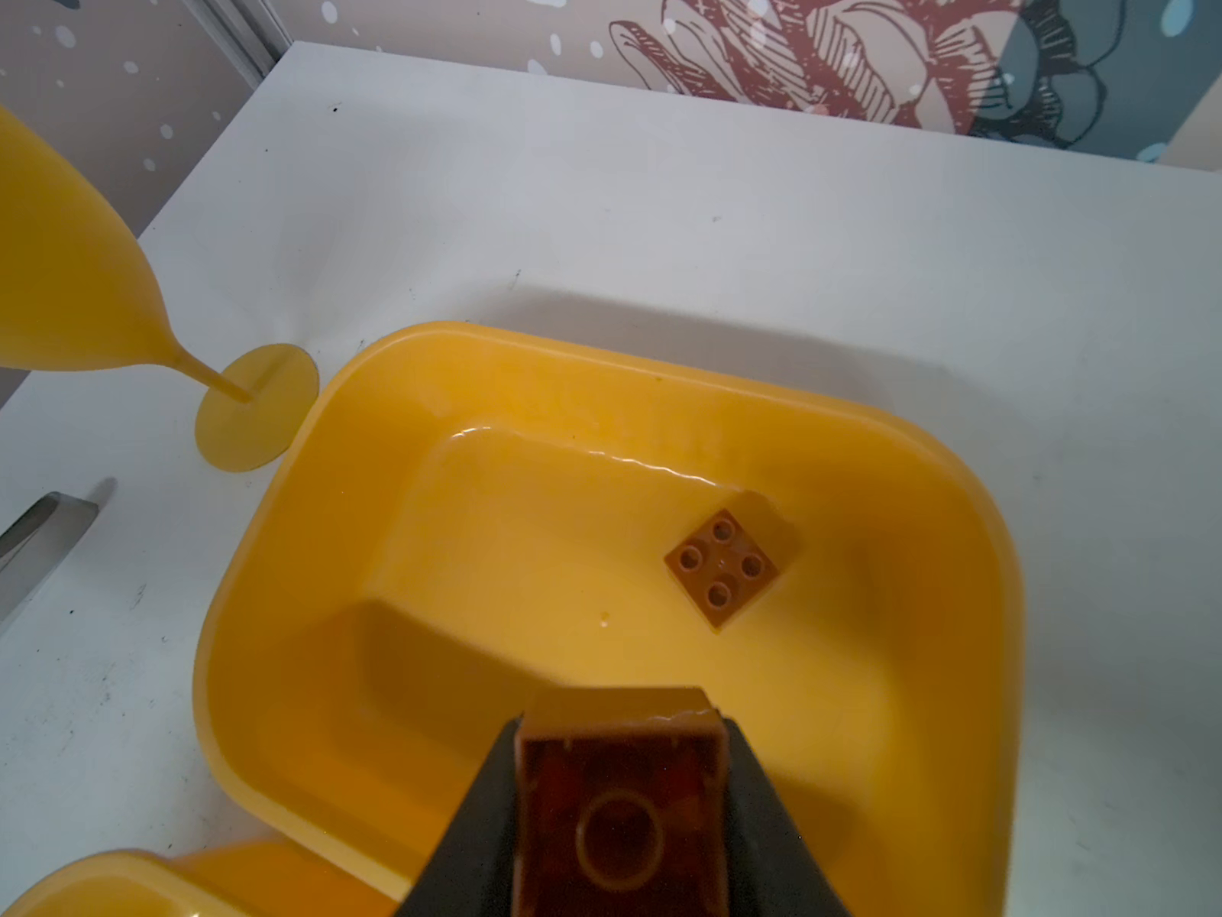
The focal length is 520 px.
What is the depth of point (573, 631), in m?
0.216
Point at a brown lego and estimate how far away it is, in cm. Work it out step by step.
Position in the image: (722, 568)
Endpoints: (689, 594), (754, 540)
Apparent size = sqrt((754 - 689)^2 + (594 - 540)^2) = 85 px
Actual size: about 3.1 cm
Distance from the camera = focal length * actual size / apparent size = 520 * 3.1 / 85 = 19.0 cm
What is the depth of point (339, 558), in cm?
22.1
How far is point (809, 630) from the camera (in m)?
0.200
